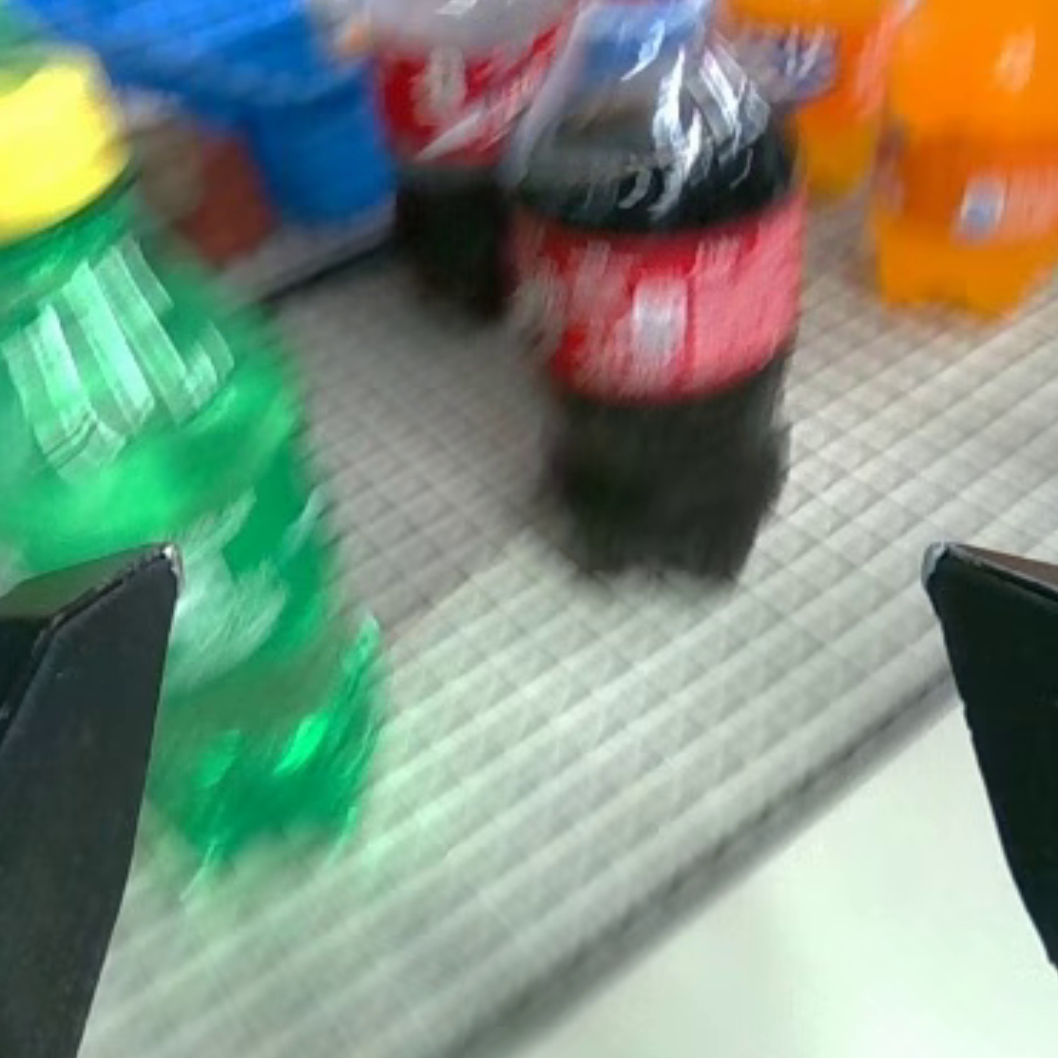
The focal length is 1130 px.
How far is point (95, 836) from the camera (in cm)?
8.2
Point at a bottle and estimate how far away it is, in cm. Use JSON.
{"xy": [657, 195], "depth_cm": 22.2}
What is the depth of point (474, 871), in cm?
24.0
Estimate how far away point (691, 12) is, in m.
0.215
